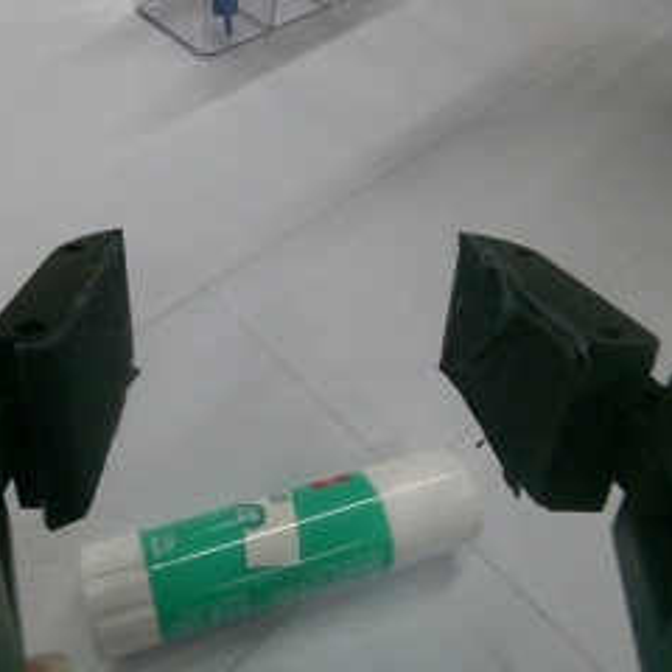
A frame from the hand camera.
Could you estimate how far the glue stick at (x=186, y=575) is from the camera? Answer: 13.4cm
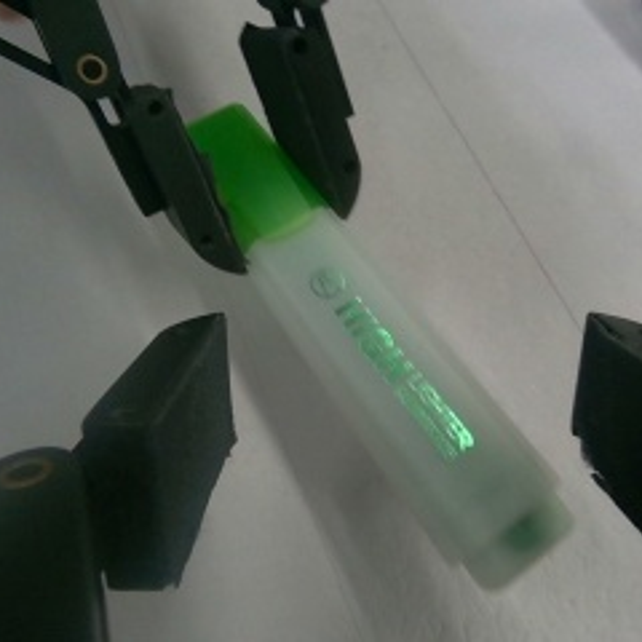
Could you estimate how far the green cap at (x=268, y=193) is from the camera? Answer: 13.1cm
